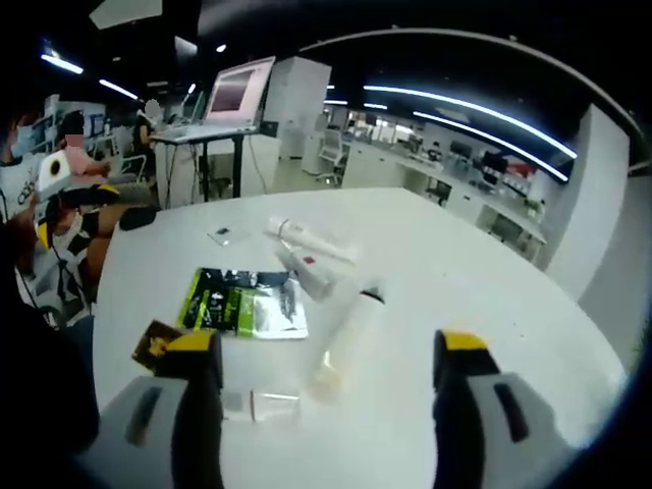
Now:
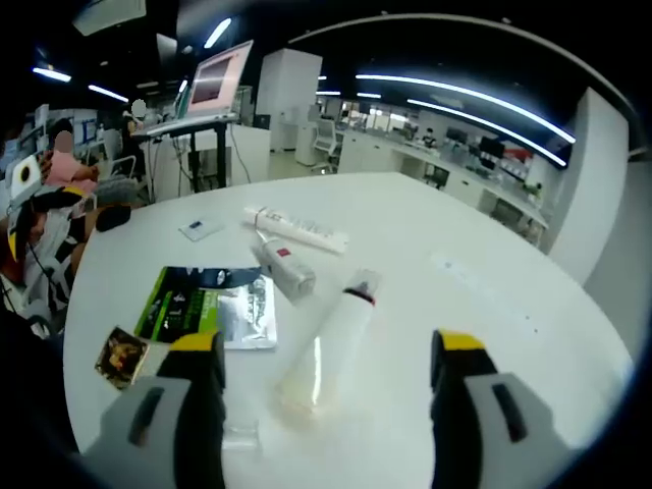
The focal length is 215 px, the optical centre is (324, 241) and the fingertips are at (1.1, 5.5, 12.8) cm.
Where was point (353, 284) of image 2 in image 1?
[367, 288]
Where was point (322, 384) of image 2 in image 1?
[344, 370]
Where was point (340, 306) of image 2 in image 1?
[357, 305]
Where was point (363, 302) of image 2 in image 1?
[375, 302]
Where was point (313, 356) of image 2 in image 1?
[337, 346]
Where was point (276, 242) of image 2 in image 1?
[300, 251]
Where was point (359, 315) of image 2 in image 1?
[372, 313]
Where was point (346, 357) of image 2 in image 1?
[364, 345]
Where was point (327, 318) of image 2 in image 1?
[347, 315]
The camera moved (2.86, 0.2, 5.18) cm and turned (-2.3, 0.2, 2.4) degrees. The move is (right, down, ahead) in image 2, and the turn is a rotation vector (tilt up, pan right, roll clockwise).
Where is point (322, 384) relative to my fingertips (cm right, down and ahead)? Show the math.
In image 1: (344, 370)
Lens distortion: too large to triangulate
Depth ≈ 13.3 cm
Right of the camera ≈ -0.1 cm
Down from the camera ≈ 10.6 cm
From the fingertips = (right, down, depth) - fingertips = (-0.1, 10.6, 13.3) - (1.1, 5.5, 12.8) = (-1.2, 5.1, 0.5) cm
If I closed now, would that point be between the fingertips? no
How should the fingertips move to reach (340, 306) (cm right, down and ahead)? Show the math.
In image 1: (357, 305)
Lens distortion: too large to triangulate
Depth ≈ 19.4 cm
Right of the camera ≈ 1.5 cm
Down from the camera ≈ 6.1 cm
From the fingertips = (right, down, depth) - fingertips = (1.5, 6.1, 19.4) - (1.1, 5.5, 12.8) = (0.4, 0.6, 6.6) cm
If I closed now, would that point be between the fingertips? no
